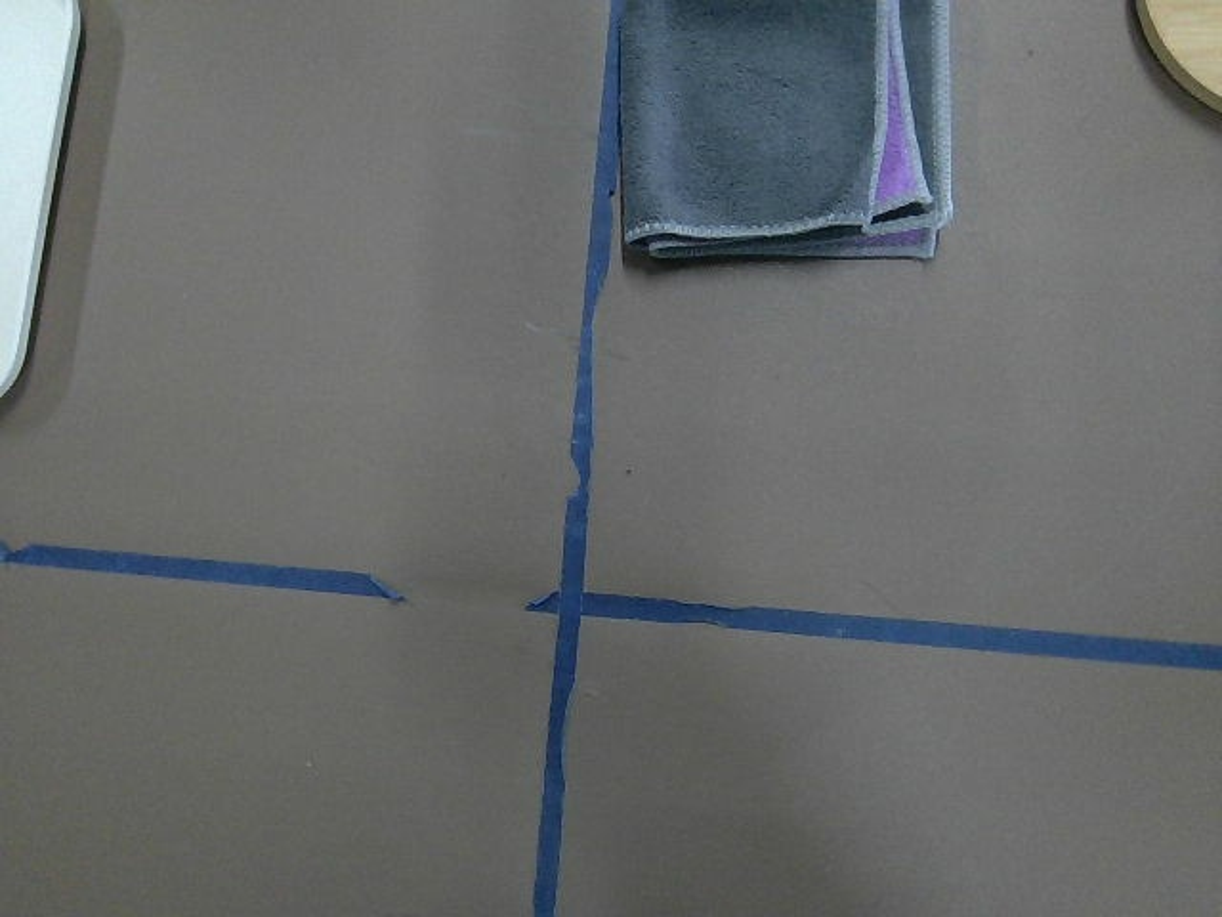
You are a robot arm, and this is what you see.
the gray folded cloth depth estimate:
14.5 inches.
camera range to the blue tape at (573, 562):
14.9 inches.
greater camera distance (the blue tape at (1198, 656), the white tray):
The white tray.
